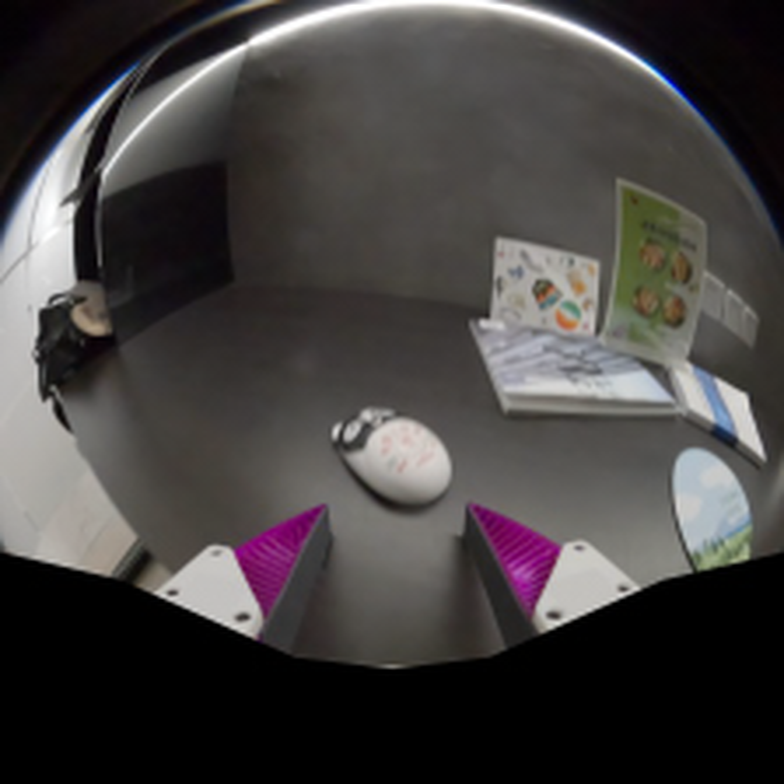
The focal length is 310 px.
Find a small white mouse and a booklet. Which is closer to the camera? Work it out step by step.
Small white mouse: at (397, 460), depth ≈ 20.8 cm
Booklet: at (635, 309), depth ≈ 38.9 cm
Depths: 20.8 < 38.9
Closer to the camera: small white mouse
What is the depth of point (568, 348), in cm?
41.9
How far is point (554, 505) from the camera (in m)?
0.20
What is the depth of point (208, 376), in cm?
35.7
